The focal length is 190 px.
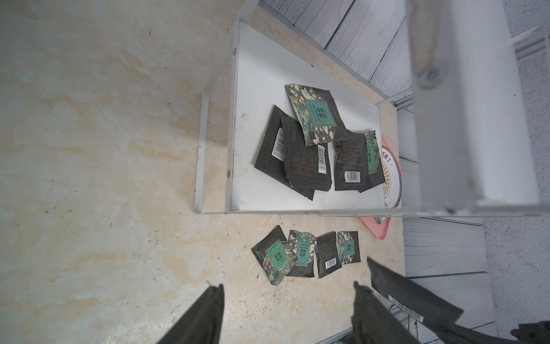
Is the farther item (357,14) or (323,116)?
(357,14)

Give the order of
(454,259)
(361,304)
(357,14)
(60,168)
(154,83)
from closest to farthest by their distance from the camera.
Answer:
1. (361,304)
2. (60,168)
3. (154,83)
4. (357,14)
5. (454,259)

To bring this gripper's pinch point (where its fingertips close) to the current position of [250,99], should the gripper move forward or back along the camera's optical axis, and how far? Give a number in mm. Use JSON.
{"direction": "forward", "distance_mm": 117}

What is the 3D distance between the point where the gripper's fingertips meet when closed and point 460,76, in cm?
10.1

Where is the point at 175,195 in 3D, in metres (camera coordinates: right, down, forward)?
(-0.166, 0.019, 0.302)

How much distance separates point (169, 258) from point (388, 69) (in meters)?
0.805

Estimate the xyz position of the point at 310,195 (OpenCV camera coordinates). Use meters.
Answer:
(0.037, 0.016, 0.245)

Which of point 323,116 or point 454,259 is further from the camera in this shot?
point 454,259

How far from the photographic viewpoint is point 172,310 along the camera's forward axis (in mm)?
283

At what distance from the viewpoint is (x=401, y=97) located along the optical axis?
0.759 meters

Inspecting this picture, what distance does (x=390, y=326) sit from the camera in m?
0.065

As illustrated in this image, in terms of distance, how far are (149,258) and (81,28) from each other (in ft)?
1.003

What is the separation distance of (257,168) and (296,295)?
1.051 feet

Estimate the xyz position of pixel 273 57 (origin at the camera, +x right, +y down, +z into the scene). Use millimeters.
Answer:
(-9, -143, 237)

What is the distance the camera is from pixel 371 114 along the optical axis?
1.167 ft

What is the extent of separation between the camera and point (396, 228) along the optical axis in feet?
2.250

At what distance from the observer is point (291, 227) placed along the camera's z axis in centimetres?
42.2

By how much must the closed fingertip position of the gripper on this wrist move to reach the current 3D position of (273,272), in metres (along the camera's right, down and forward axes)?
(-0.016, 0.115, 0.284)

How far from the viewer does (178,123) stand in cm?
31.5

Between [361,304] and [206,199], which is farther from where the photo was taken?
[206,199]

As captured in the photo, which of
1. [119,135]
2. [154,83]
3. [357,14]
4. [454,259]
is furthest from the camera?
[454,259]

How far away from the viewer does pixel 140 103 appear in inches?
11.35

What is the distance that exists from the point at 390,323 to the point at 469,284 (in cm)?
78.8

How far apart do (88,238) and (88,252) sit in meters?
0.015

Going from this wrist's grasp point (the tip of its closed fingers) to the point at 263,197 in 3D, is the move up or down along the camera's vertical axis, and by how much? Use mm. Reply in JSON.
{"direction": "up", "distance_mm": 35}

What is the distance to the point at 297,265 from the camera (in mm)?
416

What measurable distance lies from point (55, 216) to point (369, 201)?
0.426 meters
